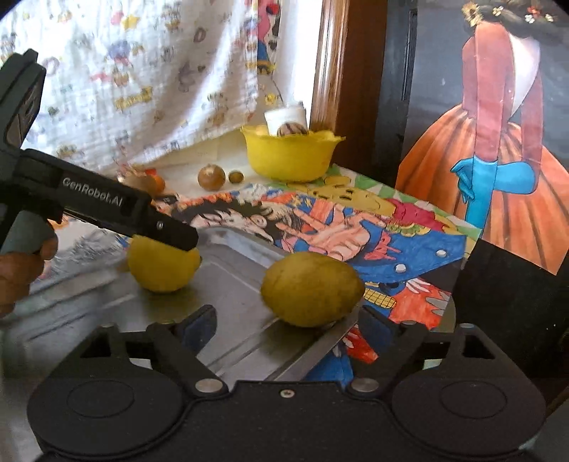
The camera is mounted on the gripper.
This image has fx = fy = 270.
Operator: Depth estimate for the small brownish fruit near [212, 175], please. Tell me briefly.
Robot: Close to 43.9 centimetres.
Operator: Along the viewing direction, how far away is the metal tray? Tell me briefly.
Robot: Its depth is about 17.3 centimetres.
Operator: Any idea how wide the small brownish fruit near [212, 175] is? Tell me briefly.
Robot: It measures about 4.7 centimetres.
Operator: Give me the depth of the big lemon near [163, 268]. Tell me briefly.
Robot: Maybe 18.5 centimetres.
